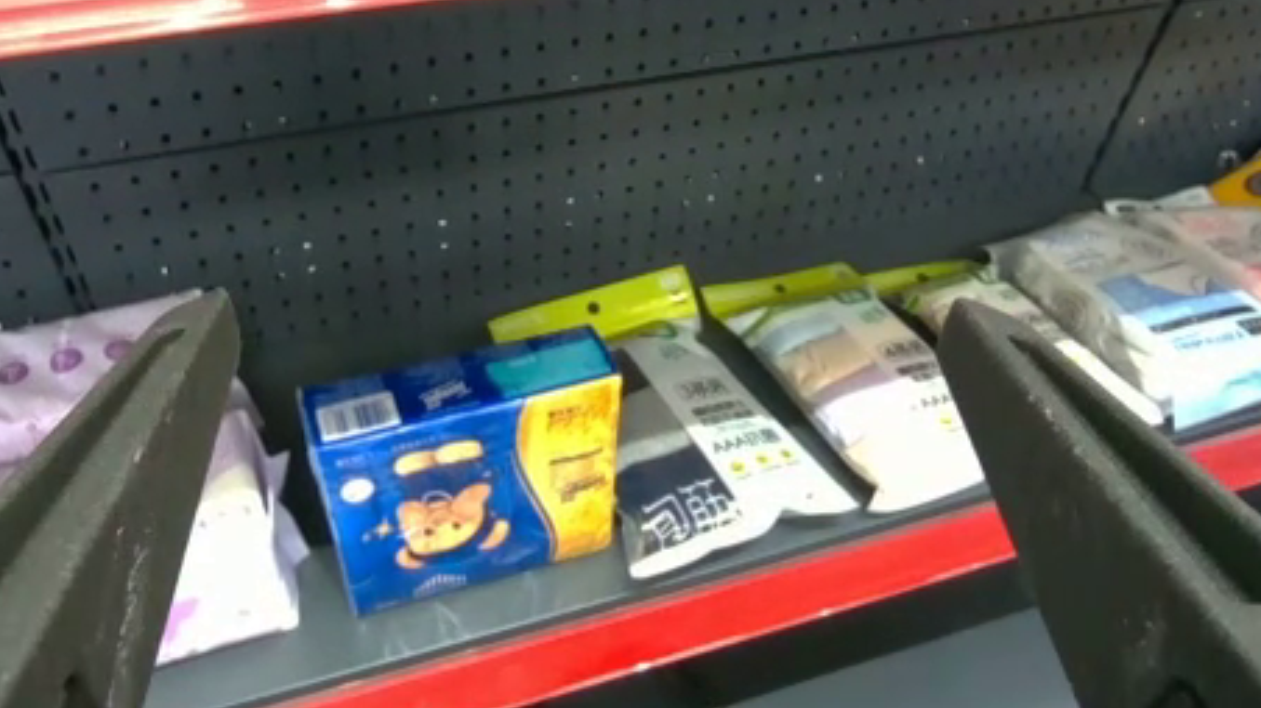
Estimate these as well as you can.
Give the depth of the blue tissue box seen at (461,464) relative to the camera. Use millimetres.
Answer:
The depth of the blue tissue box seen at (461,464) is 466 millimetres.
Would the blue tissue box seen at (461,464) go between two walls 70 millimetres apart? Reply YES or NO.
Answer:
NO
